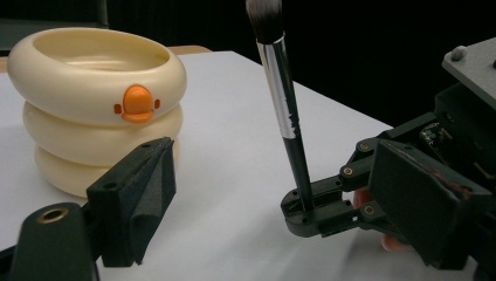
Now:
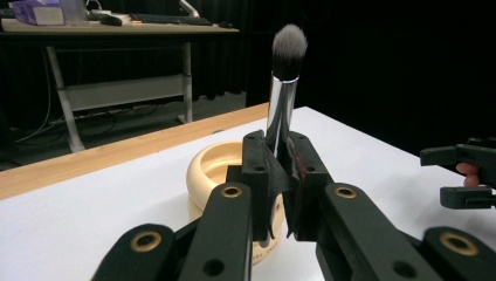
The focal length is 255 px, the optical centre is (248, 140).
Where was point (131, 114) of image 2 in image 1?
hidden
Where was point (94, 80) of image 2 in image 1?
out of view
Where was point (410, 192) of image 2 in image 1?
[330, 130]
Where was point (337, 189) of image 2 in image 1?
on the gripper
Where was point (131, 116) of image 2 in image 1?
hidden
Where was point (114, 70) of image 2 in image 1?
out of view
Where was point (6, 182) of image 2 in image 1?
out of view
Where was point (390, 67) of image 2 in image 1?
[319, 27]
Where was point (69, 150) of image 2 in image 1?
out of view
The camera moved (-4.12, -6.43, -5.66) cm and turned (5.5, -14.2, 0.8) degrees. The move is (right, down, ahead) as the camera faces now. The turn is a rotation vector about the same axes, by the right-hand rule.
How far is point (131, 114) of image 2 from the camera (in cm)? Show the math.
Match in image 1: hidden, so can't triangulate
Depth by eye: about 204.4 cm
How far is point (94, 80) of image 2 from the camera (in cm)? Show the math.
Match in image 1: out of view, so can't triangulate
Depth by eye: about 143.7 cm
